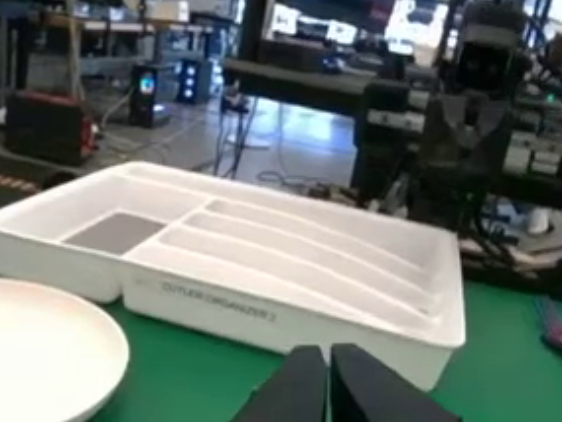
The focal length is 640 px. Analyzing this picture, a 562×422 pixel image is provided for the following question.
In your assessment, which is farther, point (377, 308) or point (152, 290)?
point (377, 308)

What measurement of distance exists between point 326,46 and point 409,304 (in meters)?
0.928

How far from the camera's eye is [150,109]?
199.70 inches

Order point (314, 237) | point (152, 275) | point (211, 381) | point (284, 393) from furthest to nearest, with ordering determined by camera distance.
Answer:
point (314, 237), point (152, 275), point (211, 381), point (284, 393)

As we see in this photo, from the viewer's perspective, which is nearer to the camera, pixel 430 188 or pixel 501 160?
pixel 501 160

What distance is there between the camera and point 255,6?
1329 mm

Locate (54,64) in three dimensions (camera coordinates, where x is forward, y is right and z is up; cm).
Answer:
(476.5, -166.2, 106.8)

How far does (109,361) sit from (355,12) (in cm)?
131.0

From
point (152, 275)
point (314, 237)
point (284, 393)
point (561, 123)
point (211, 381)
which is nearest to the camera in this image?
point (284, 393)

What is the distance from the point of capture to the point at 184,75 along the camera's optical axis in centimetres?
553.1

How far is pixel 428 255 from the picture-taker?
0.683m

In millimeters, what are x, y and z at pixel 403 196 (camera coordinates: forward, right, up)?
(728, 138, 15)

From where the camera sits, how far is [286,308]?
1.511ft

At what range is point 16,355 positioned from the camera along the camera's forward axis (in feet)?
1.326

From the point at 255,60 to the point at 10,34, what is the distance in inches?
145.76

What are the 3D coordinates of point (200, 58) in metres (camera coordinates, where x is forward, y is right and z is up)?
(5.487, -0.679, 1.270)

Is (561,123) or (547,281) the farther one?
(547,281)

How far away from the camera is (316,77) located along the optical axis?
4.309ft

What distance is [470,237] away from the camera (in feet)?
2.411

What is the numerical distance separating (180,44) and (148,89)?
597 mm

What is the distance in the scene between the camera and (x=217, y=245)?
576mm

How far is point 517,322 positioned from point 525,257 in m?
0.155

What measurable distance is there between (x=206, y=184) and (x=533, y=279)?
15.20 inches
